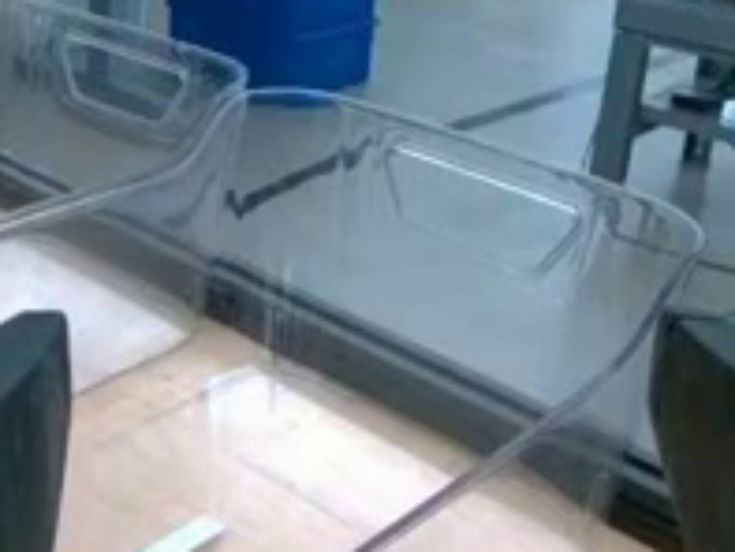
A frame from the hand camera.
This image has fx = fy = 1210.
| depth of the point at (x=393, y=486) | 0.405 m. |
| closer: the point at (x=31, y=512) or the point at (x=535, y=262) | The point at (x=31, y=512). |
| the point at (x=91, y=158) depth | 0.563 m. |
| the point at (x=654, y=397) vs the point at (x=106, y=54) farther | The point at (x=106, y=54). |
